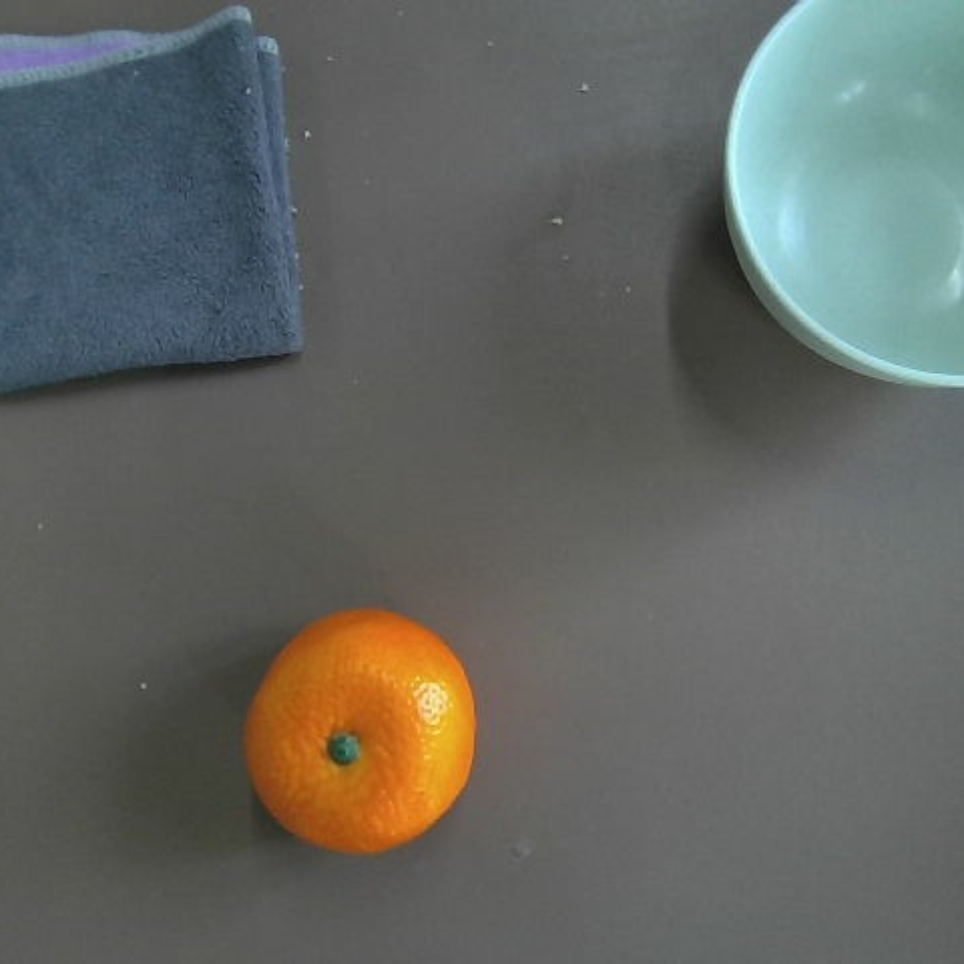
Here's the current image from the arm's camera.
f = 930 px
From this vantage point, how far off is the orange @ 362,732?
26.9 cm
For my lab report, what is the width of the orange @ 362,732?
7.0 cm
